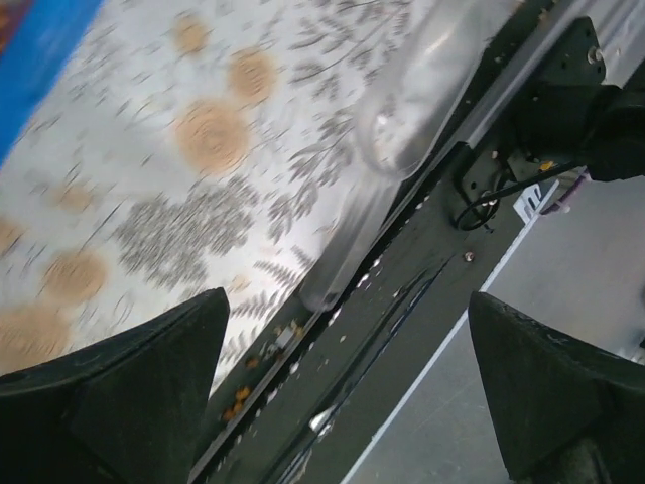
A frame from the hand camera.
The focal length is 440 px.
the translucent plastic scoop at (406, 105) left-right relation to gripper:
right
end effector approach offset of the translucent plastic scoop:
7.9 in
